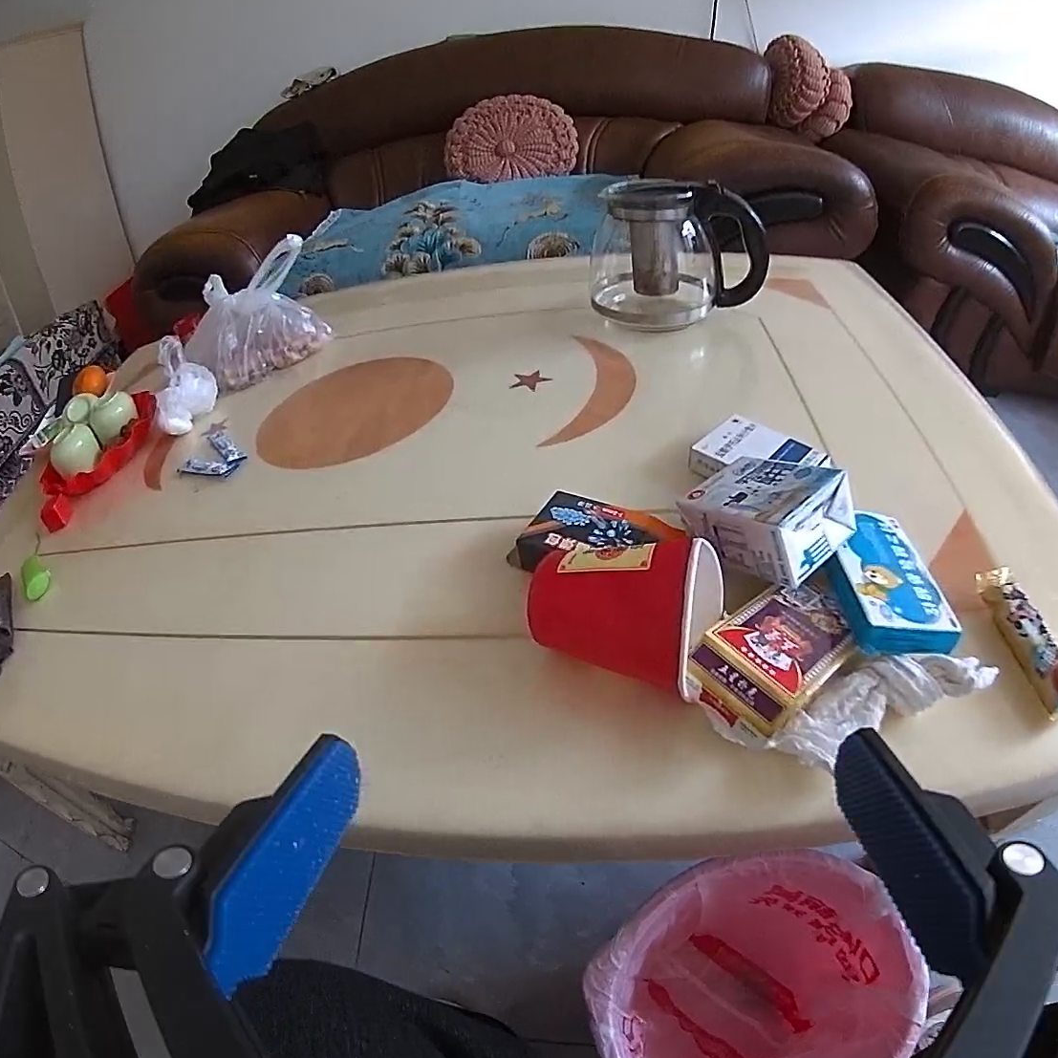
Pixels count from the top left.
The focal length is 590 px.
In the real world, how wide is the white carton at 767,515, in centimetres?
Approx. 10.1 centimetres
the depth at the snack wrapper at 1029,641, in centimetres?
Approx. 27.6 centimetres
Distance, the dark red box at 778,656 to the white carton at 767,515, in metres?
Approx. 0.072 metres
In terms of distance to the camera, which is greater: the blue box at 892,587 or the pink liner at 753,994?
The pink liner
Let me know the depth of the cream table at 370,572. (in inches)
Approx. 14.6 inches
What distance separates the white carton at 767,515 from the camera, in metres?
Approx. 0.291 metres
